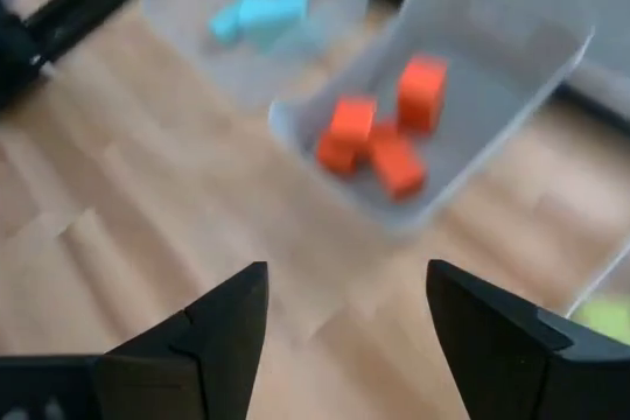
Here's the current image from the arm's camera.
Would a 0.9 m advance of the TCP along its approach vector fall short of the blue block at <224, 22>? no
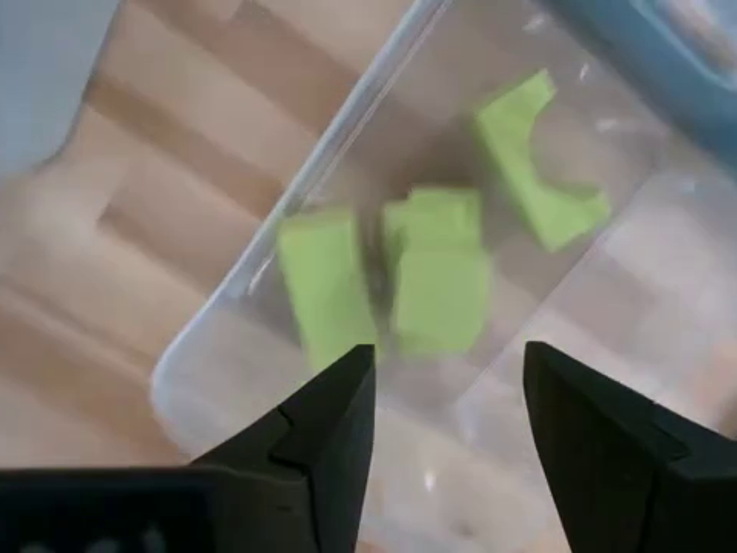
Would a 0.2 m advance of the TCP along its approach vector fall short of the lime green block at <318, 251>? no
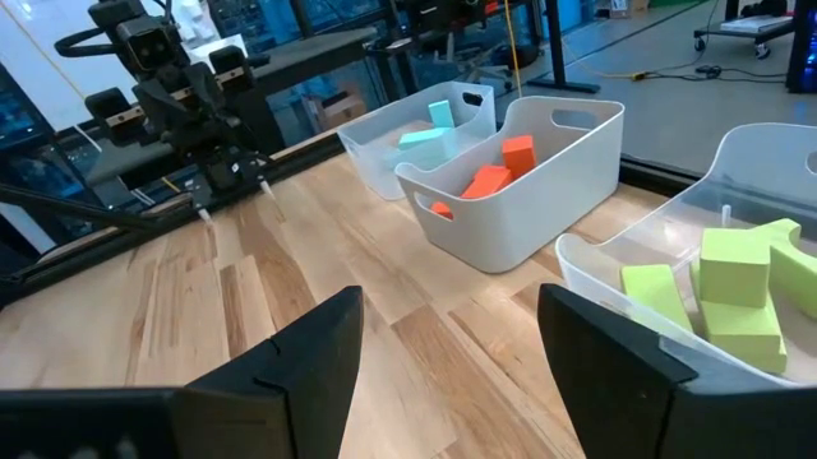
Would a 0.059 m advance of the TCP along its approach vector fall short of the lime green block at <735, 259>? yes
